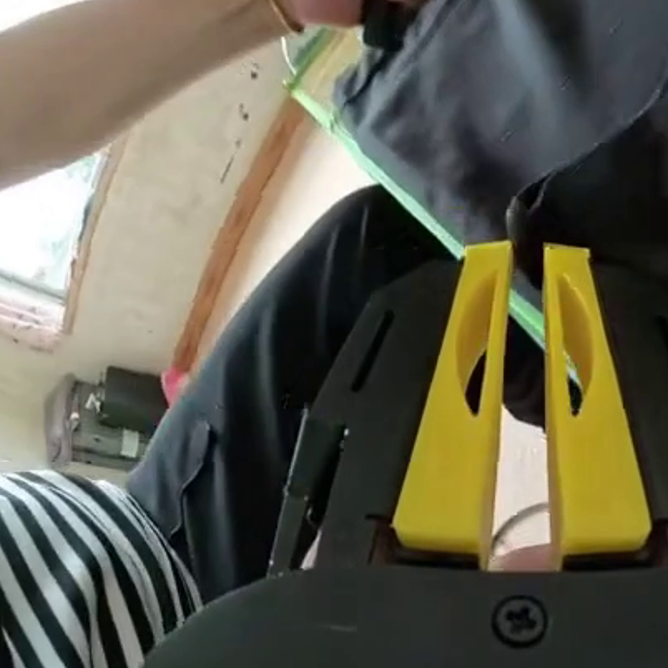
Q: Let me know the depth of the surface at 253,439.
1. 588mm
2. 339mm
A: 2.
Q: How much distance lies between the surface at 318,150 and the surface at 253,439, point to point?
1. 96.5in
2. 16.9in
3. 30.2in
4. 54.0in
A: 1.
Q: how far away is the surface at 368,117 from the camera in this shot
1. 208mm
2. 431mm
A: 2.
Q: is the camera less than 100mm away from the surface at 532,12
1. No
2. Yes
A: 1.
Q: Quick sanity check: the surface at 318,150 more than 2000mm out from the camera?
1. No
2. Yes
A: 2.
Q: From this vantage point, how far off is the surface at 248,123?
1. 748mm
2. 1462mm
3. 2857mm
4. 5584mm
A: 3.
